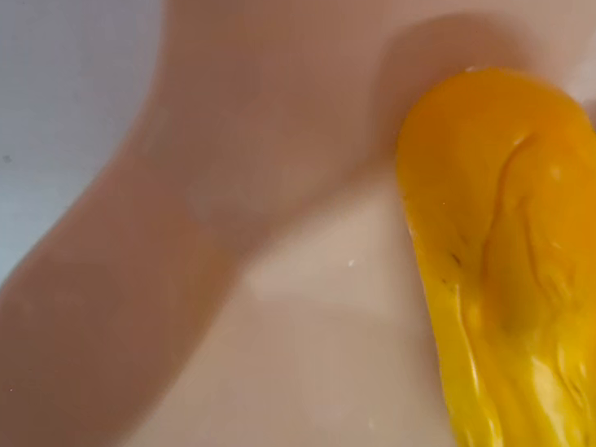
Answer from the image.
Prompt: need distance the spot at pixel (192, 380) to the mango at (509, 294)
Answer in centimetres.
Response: 7.2 centimetres

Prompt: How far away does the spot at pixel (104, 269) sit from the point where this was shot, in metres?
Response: 0.113 metres

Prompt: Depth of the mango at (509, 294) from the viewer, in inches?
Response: 4.5 inches

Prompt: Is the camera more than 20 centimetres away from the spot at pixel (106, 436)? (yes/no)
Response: no

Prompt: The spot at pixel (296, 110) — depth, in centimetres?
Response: 12.8 centimetres

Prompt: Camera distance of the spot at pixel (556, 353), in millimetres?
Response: 116 millimetres

